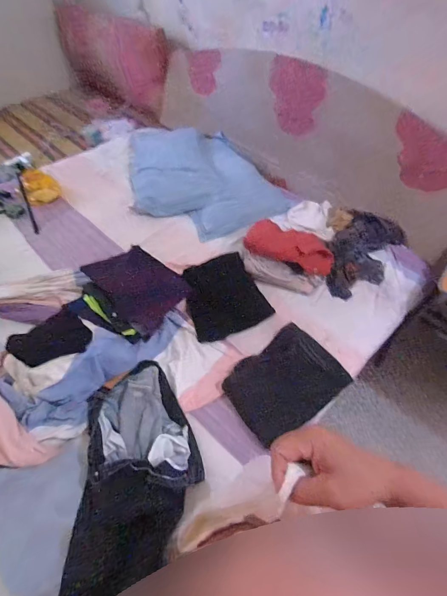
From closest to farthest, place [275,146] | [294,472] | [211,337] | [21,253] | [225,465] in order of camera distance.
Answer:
[294,472] < [225,465] < [211,337] < [21,253] < [275,146]

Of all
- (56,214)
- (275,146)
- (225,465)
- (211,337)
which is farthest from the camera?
(275,146)

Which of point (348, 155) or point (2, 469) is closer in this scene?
point (2, 469)

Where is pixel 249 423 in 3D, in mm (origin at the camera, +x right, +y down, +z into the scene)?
(73, 352, 829)

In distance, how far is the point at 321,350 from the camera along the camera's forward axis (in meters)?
0.95

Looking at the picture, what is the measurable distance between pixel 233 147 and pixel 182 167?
1.081 feet

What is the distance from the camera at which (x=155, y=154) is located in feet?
5.03

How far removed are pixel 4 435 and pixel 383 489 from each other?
0.88 m

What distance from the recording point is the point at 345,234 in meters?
1.23

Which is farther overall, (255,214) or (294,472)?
(255,214)

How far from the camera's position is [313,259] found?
3.638ft

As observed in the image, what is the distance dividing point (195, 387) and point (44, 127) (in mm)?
2210

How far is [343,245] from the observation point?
120.5cm

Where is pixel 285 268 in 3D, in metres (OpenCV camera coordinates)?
(0.231, -0.108, 1.097)

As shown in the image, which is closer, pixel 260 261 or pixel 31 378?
pixel 31 378

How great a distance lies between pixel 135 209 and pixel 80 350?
2.482 feet

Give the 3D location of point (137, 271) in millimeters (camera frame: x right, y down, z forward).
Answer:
(-298, -90, 1021)

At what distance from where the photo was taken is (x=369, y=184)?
1.33 m

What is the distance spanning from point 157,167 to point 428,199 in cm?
122.0

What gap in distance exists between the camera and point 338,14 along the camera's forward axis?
3.959 feet

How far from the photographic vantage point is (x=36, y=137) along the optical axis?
200.2cm

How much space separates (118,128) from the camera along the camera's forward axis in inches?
81.69

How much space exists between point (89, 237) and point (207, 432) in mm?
940
